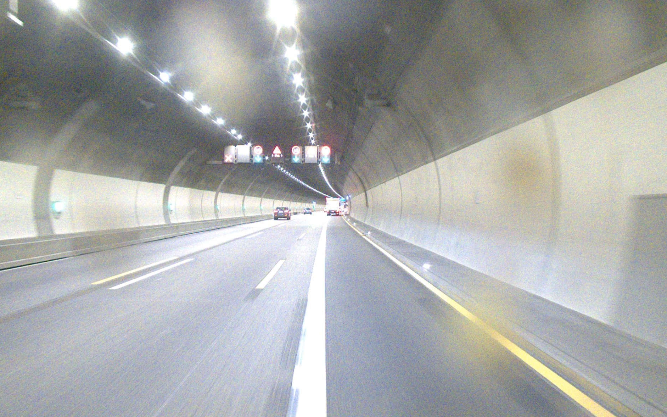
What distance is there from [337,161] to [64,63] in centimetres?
3232

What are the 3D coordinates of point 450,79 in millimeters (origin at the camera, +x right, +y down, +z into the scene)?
(2838, -2976, 13877)

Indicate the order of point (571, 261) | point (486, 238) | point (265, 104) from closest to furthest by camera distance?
point (571, 261) → point (486, 238) → point (265, 104)

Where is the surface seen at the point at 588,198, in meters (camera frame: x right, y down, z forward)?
(3.80, -0.14, 8.51)

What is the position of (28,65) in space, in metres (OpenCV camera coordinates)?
(-10.52, -4.70, 19.77)

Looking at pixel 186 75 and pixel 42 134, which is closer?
pixel 42 134

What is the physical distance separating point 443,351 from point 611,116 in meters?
3.96

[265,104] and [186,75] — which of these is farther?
[265,104]

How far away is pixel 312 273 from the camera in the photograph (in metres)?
13.2

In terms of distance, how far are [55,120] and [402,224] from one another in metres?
16.3

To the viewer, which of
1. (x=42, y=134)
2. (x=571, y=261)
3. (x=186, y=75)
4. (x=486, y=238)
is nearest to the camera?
(x=571, y=261)

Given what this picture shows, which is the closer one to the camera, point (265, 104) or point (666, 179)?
point (666, 179)

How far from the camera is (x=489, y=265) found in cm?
1273

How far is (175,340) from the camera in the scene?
6427 mm

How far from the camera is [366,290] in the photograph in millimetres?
10635

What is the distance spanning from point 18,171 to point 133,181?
45.6ft

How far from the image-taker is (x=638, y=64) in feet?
22.3

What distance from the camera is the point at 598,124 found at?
8.05 m

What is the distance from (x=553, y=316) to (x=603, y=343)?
5.03 feet

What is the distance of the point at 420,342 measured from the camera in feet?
21.8

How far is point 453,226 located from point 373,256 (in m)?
2.77

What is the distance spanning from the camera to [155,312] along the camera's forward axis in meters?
8.14

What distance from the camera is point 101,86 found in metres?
25.0
